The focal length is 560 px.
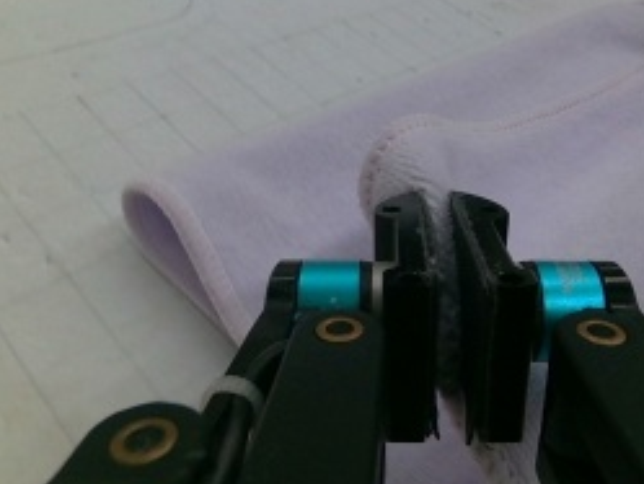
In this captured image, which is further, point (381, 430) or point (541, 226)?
point (541, 226)

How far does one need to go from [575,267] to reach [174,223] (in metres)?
0.102

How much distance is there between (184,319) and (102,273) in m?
0.028

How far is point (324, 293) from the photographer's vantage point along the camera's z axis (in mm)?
86

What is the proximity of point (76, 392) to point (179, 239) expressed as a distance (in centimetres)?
4.4

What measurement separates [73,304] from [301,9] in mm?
196

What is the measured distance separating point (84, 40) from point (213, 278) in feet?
0.484

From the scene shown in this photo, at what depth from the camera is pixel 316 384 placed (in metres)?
0.063

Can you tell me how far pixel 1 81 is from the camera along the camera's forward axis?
0.684 feet

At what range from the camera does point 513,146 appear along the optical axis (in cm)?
18.9

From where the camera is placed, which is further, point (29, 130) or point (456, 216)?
point (29, 130)

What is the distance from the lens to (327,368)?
0.213 ft

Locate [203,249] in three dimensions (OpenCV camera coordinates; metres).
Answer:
(-0.029, 0.002, 0.143)

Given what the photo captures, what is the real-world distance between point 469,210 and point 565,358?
0.120ft

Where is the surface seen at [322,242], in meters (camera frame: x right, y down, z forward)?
(0.000, 0.000, 0.181)

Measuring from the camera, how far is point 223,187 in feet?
0.591

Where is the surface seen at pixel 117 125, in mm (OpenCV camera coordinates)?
(-71, -41, 203)

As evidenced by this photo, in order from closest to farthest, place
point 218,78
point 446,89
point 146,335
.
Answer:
point 146,335
point 218,78
point 446,89

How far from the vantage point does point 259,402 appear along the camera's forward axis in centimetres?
7.1

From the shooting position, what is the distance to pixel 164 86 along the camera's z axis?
222 mm

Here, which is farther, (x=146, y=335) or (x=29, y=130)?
(x=29, y=130)

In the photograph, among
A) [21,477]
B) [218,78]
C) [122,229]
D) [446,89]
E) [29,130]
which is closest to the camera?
[21,477]

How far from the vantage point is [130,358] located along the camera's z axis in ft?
0.482
